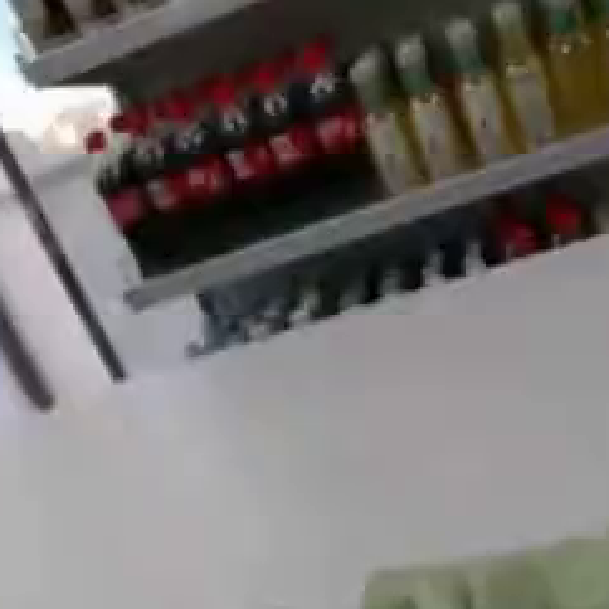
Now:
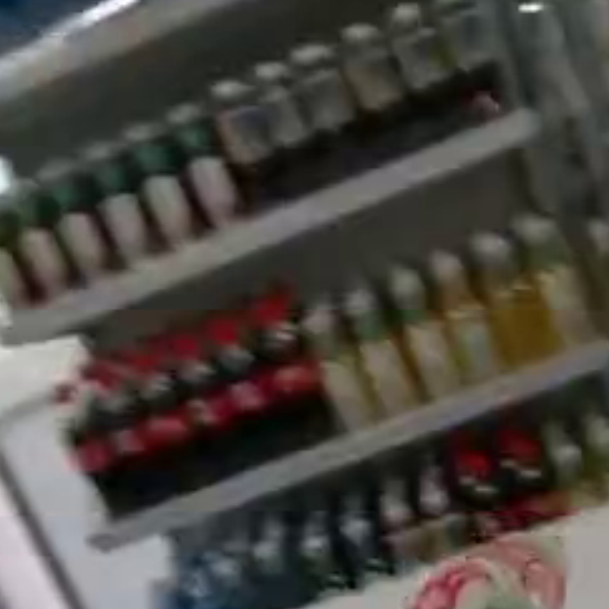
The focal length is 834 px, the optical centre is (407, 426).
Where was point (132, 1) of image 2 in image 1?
out of view
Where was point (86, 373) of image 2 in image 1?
[118, 124]
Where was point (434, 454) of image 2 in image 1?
[478, 228]
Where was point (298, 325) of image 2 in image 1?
[344, 77]
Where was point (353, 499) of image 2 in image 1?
[392, 269]
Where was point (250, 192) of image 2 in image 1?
out of view
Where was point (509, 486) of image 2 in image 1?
hidden
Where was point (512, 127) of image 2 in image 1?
out of view
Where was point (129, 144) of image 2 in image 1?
out of view
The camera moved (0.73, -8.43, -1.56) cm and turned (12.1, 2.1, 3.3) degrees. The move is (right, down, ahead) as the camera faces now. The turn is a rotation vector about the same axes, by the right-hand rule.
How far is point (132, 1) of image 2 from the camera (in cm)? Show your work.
In image 1: out of view, so can't triangulate
Depth ≈ 123.6 cm
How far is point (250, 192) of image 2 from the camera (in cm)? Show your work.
In image 1: out of view, so can't triangulate
Depth ≈ 127.7 cm
